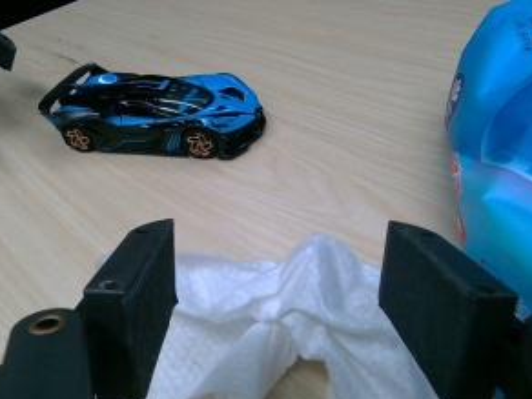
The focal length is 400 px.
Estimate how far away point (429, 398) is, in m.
0.134
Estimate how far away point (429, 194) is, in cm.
20.6
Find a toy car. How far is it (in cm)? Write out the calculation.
Position in the image: (122, 113)
Edge pixels: (39, 105), (264, 116)
Size in pixels = √((264 - 39)² + (116 - 105)²) = 225 px
Actual size ≈ 15.5 cm
Distance from the camera = focal length · actual size / size in pixels = 400 · 15.5 / 225 = 27.6 cm
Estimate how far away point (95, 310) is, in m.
0.067
